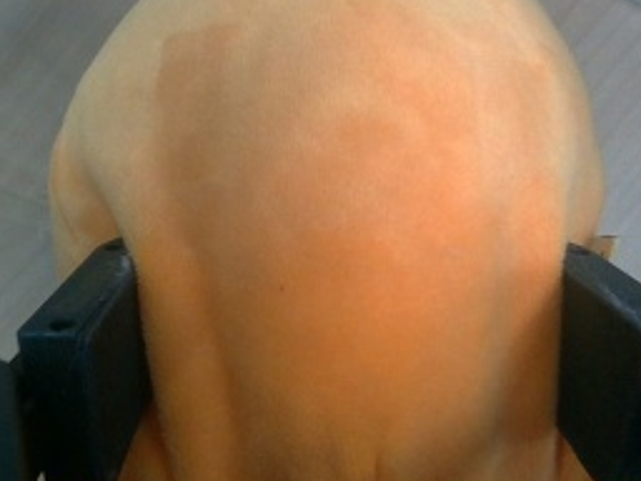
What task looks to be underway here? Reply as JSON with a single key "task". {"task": "grasping a soft orange object"}
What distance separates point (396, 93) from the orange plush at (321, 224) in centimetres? 2.4
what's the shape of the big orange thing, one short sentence It's rounded and bulging, like a dome.
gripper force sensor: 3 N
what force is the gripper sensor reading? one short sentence The gripper force sensor reads 3 N.
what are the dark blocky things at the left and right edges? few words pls the gripper's fingers
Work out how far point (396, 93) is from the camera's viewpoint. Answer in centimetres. 8.6
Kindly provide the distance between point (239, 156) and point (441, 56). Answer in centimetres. 3.6
